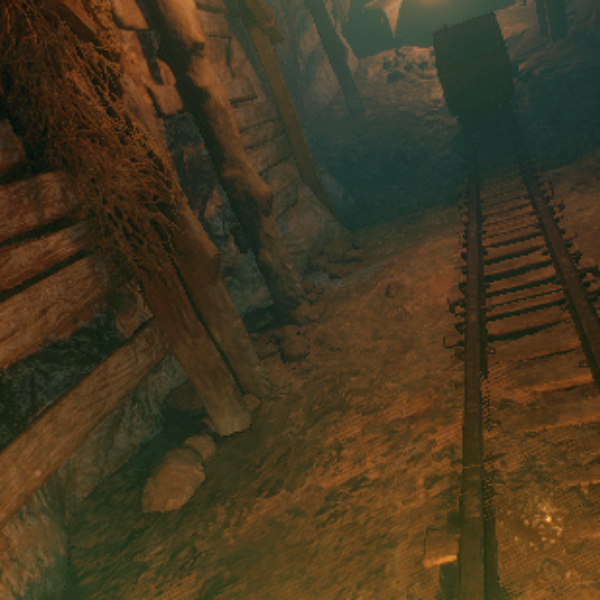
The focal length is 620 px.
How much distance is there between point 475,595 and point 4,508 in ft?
6.42

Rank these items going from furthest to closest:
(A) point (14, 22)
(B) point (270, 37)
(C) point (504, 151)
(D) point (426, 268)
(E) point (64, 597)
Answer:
(C) point (504, 151)
(B) point (270, 37)
(D) point (426, 268)
(A) point (14, 22)
(E) point (64, 597)

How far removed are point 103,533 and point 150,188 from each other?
209cm

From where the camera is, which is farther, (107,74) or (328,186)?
(328,186)

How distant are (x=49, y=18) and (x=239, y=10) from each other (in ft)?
16.1

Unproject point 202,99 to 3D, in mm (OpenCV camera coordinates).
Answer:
(-796, -1729, 5672)

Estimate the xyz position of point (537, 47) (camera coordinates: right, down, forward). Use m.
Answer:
(4.68, -4.91, 11.75)

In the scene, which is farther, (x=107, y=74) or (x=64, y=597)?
(x=107, y=74)

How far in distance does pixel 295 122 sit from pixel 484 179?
2.70 m

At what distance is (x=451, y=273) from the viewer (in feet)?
18.2

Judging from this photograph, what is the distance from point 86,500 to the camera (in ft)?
13.9

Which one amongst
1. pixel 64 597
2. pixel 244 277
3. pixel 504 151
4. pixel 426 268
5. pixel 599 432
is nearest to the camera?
pixel 599 432

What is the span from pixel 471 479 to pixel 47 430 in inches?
78.2

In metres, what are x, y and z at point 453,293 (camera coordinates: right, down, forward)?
(1.30, -0.05, 4.99)

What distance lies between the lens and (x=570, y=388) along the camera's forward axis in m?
3.20

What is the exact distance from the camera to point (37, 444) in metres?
3.02

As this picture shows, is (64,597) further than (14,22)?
No

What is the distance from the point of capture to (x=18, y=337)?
314cm

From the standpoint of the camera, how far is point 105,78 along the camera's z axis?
13.7ft

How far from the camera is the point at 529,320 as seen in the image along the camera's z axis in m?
4.02

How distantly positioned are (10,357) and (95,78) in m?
1.99

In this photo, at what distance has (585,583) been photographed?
1999mm

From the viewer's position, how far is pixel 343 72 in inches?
490
